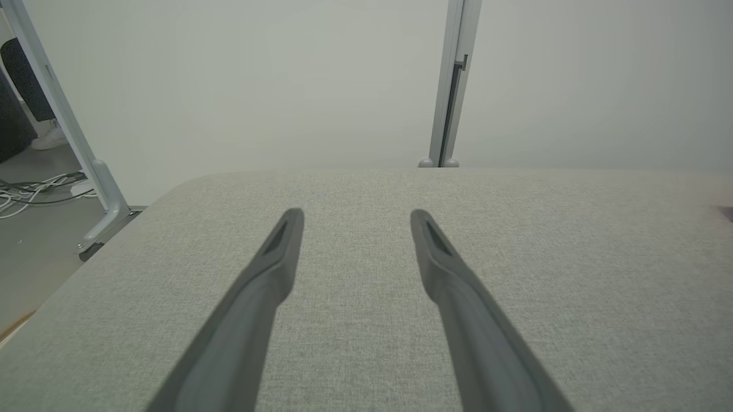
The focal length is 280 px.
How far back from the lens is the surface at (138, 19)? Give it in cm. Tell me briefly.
Roughly 61.1 centimetres.
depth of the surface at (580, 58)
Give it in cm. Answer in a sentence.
I'd say 61.1 centimetres.
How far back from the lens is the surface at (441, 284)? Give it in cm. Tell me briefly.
About 7.6 centimetres from the camera.
